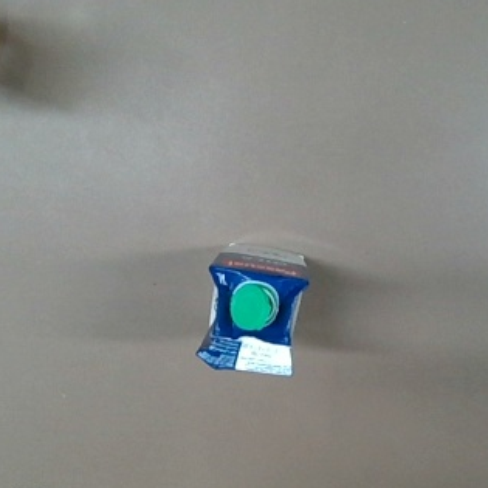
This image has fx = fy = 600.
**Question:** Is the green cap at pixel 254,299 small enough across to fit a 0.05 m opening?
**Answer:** yes

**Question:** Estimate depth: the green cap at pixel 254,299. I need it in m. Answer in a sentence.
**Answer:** Looking through the camera, the green cap at pixel 254,299 is about 0.404 m away.

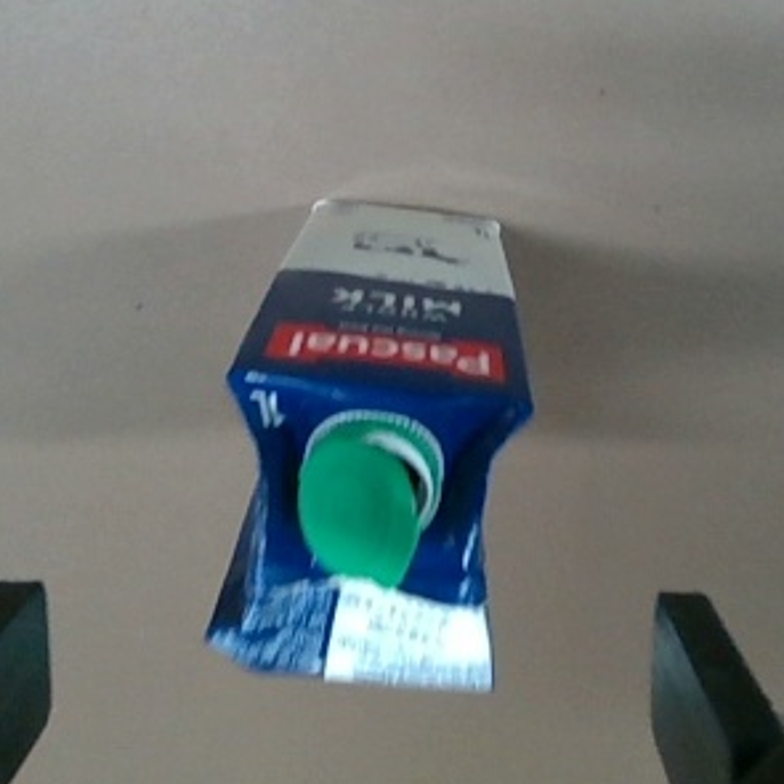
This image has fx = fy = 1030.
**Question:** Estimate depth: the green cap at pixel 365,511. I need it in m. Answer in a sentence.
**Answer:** Looking through the camera, the green cap at pixel 365,511 is about 0.220 m away.

